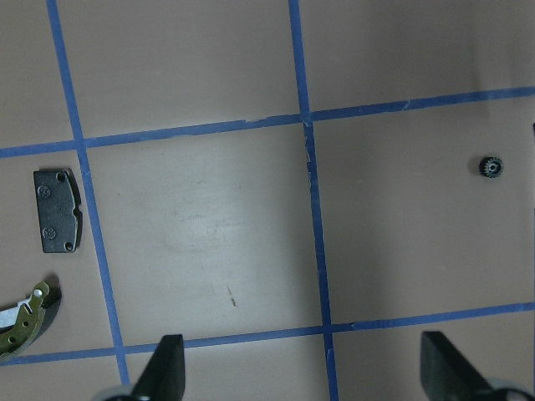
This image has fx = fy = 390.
Looking down the gripper's axis, the fingertips are behind the small black gear by 25.6 centimetres.
To line the gripper up with the small black gear, it needs to move 21.8 centimetres to the right.
Per the wrist feed, pointing the jaws at the small black gear needs a move up.
